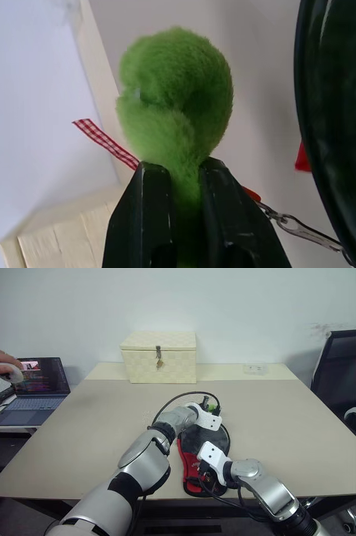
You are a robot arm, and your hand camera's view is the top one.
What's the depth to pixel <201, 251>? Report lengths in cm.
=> The depth is 7.3 cm.
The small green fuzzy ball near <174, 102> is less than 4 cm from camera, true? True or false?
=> false
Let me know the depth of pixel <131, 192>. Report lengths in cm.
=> Approximately 7.3 cm.
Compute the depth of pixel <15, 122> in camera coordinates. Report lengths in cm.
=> Approximately 59.4 cm.
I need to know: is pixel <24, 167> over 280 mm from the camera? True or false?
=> true
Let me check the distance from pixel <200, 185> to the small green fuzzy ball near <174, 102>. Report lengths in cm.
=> Close to 2.3 cm.
